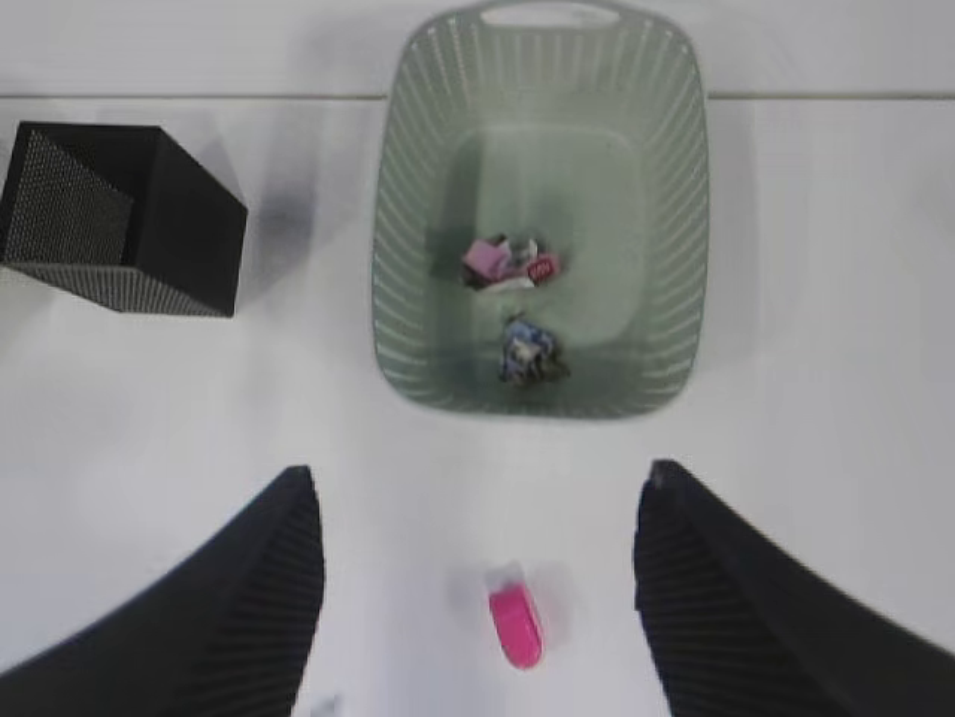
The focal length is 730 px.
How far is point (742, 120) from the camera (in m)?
0.439
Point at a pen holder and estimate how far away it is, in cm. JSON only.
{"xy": [120, 217], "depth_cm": 43.4}
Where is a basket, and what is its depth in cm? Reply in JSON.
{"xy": [426, 224], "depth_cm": 43.0}
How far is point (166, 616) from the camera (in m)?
0.076
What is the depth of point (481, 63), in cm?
40.5
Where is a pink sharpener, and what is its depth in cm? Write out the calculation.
Pixel: (517, 622)
Edge pixels: (504, 585), (531, 667)
Span in pixels = sqrt((531 - 504)**2 + (667 - 585)**2) = 86 px
True span ~ 4.1 cm
Distance from the camera = focal length * true span / span in pixels = 730 * 4.1 / 86 = 34.8 cm
